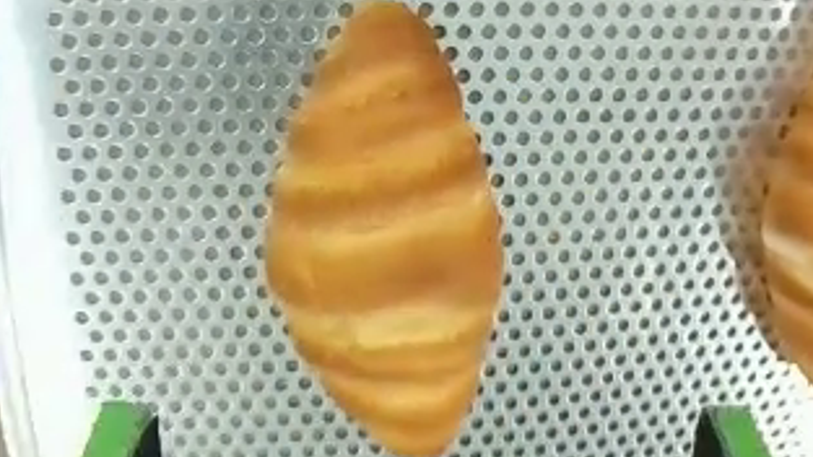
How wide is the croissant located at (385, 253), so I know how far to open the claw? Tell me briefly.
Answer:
Approximately 6.6 cm.
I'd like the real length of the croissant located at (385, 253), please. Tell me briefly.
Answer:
12.3 cm.
